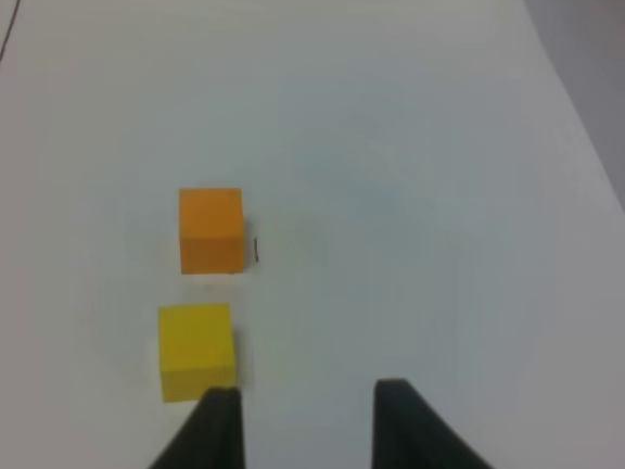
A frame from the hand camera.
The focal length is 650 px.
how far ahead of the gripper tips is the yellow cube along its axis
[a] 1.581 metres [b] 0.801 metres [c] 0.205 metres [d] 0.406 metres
[c]
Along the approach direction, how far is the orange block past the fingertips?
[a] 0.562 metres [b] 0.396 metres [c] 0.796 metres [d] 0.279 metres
[d]
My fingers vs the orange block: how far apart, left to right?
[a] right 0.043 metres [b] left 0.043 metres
[b]
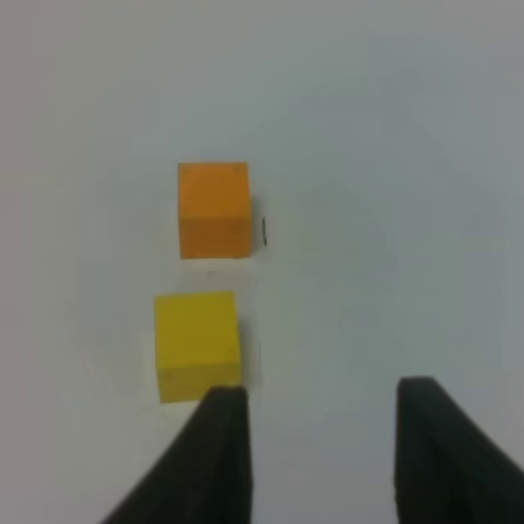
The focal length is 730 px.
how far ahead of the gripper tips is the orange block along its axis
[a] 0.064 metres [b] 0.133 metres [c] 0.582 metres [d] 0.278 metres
[d]
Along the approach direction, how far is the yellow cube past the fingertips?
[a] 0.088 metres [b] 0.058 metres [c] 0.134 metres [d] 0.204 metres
[d]
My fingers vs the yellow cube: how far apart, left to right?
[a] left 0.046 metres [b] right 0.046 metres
[a]
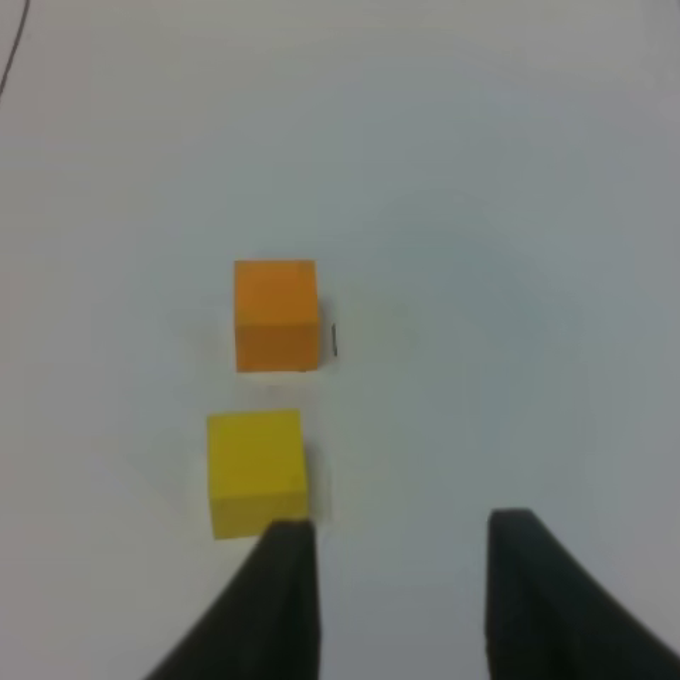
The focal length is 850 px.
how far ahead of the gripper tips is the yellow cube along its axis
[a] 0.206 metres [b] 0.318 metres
[a]
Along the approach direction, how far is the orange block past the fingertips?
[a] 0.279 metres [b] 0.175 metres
[a]
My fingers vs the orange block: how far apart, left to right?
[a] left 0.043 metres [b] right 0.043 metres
[a]
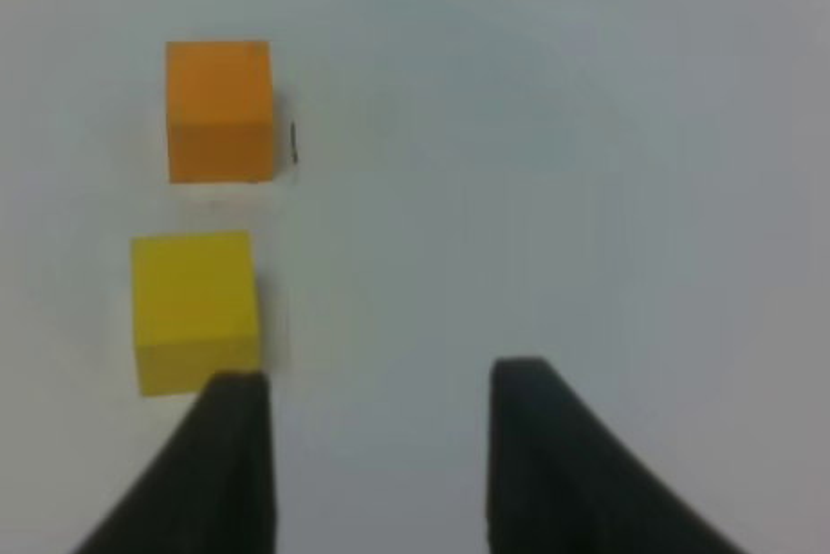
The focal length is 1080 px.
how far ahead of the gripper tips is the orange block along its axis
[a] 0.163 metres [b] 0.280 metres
[b]
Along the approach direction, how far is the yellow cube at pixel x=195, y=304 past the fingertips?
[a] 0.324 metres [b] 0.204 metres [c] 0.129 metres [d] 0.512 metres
[b]
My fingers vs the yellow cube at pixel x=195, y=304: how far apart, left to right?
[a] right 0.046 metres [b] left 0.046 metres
[b]
